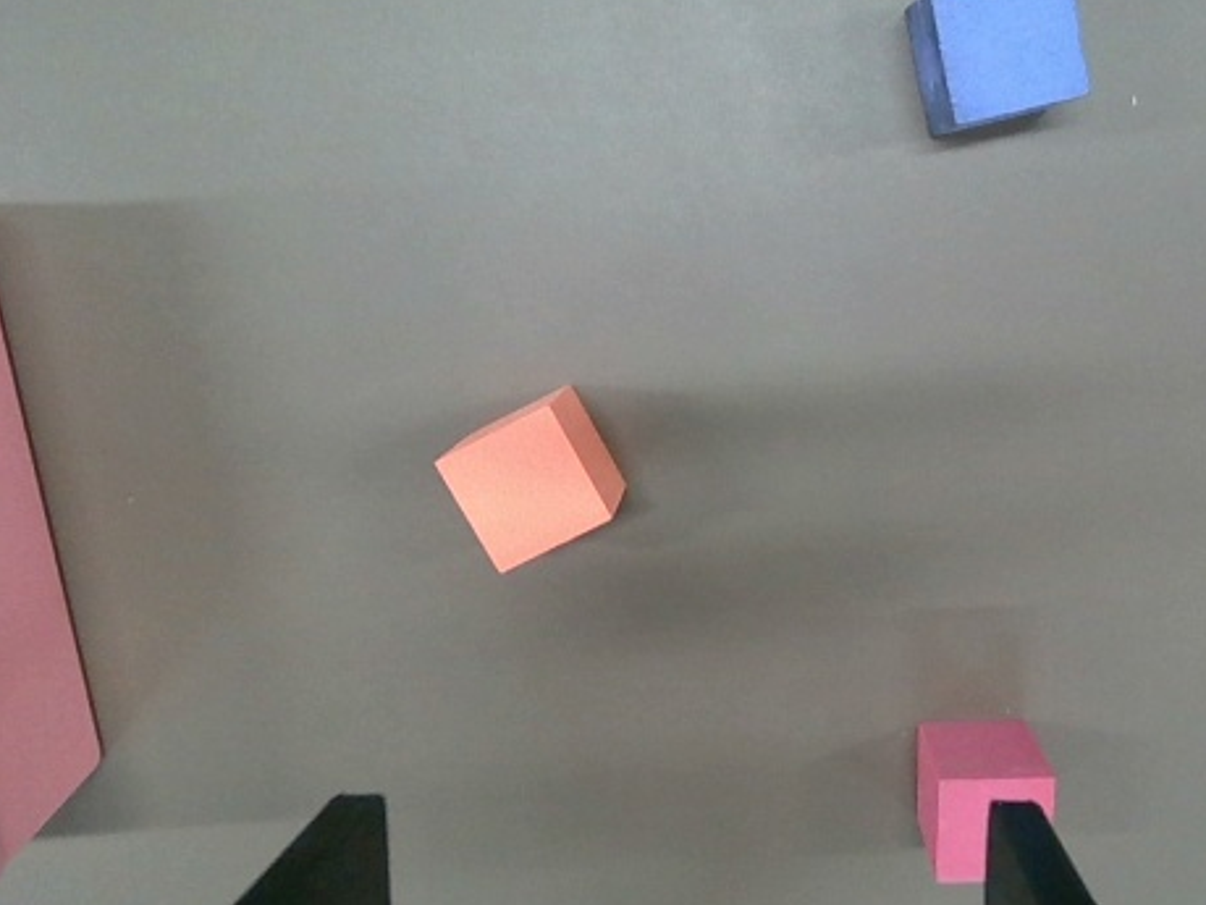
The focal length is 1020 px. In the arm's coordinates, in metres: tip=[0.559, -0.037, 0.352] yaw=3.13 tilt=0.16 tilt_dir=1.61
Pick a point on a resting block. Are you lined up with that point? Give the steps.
Resting block: pixel (533, 478)
Where the gripper would land: (728, 387)
Error right in the picture ≈ -0.088 m
Error up in the picture ≈ -0.028 m
Picture right, in the arm's axes = (cos(yaw), sin(yaw)) = (cos(3.13), sin(3.13)) = (-1.000, 0.012)
Picture up, in the arm's axes = (-sin(yaw), cos(yaw)) = (-0.012, -1.000)
Move = error right * picture right + error up * picture up = -0.088 * (-1.000, 0.012) + (-0.028) * (-0.012, -1.000) = (0.088, 0.027) m
Goal = tip + move = (0.559, -0.037) + (0.088, 0.027) = (0.647, -0.010) m
Length of the move = sqrt(0.088^2 + 0.027^2) = 0.092 m
Lined up (within 0.02 m)? 0.092 >= 0.02, so no
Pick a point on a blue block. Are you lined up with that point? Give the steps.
Blue block: pixel (994, 35)
Where the gripper would land: (728, 387)
Error right in the picture ≈ 0.116 m
Error up in the picture ≈ 0.159 m
Picture right, in the arm's axes = (cos(yaw), sin(yaw)) = (cos(3.13), sin(3.13)) = (-1.000, 0.012)
Picture up, in the arm's axes = (-sin(yaw), cos(yaw)) = (-0.012, -1.000)
Move = error right * picture right + error up * picture up = 0.116 * (-1.000, 0.012) + 0.159 * (-0.012, -1.000) = (-0.118, -0.158) m
Goal = tip + move = (0.559, -0.037) + (-0.118, -0.158) = (0.441, -0.195) m
Length of the move = sqrt((-0.118)^2 + (-0.158)^2) = 0.197 m
Lined up (within 0.02 m)? 0.197 >= 0.02, so no
